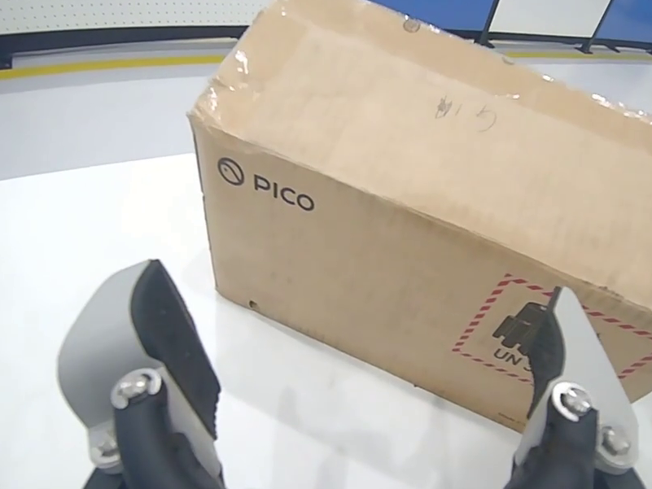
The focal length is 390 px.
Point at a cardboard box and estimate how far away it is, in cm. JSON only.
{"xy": [402, 192], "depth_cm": 19.8}
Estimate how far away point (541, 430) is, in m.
0.086
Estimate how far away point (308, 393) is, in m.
0.294
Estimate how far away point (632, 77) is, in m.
3.304
